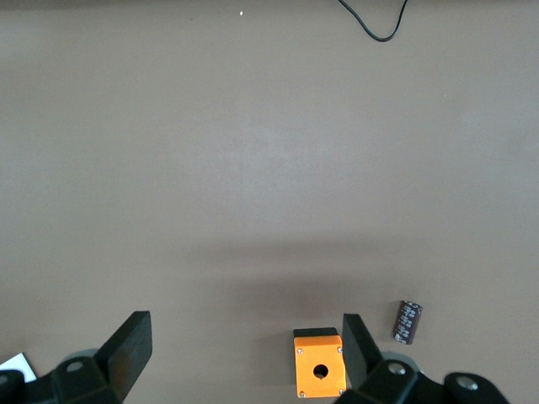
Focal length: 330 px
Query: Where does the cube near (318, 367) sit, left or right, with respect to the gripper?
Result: Right.
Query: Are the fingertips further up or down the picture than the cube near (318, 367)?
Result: Up.
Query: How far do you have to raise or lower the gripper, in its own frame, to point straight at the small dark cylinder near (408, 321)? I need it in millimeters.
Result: 164 millimeters down.
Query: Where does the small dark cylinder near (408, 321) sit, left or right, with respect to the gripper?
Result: Right.
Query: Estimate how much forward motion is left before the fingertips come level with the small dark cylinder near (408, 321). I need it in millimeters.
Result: 323 millimeters.
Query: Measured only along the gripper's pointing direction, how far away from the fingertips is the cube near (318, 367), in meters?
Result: 0.305 meters.
